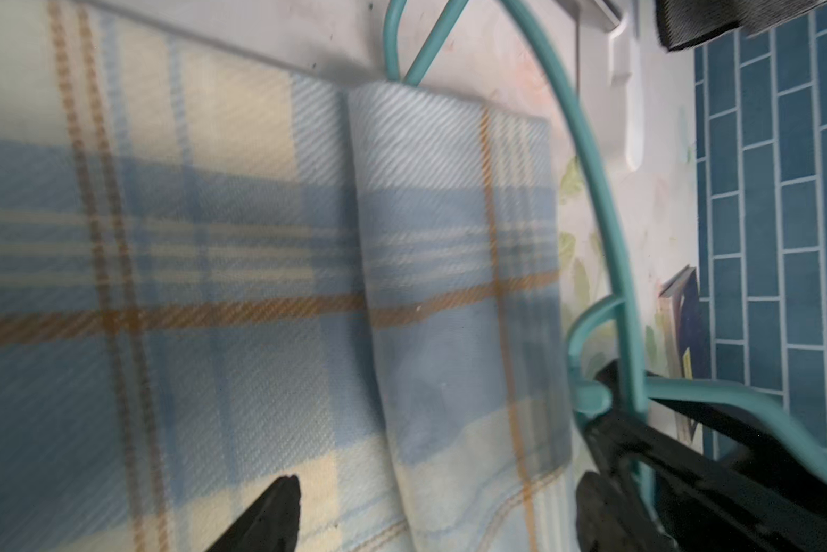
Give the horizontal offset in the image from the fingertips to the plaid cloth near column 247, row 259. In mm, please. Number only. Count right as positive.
-65
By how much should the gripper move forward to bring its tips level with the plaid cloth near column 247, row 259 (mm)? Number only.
50
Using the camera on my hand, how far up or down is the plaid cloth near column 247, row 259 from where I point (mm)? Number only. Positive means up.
+38
